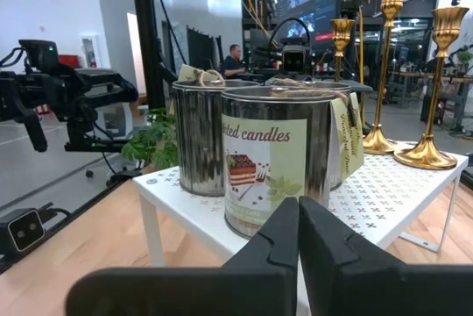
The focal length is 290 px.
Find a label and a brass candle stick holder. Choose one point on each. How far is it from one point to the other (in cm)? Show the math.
Label: at (265, 144), depth ~ 15.6 cm
Brass candle stick holder: at (423, 157), depth ~ 31.6 cm
Offset across the image ~ 17.3 cm
Depth offset = 31.6 - 15.6 = 16.0 cm
Distance = sqrt(offset across the image**2 + depth offset**2) = sqrt(17.3**2 + 16.0**2) = 23.6 cm
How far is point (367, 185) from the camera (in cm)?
26.4
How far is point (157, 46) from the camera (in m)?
0.717
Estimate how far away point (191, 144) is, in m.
0.227
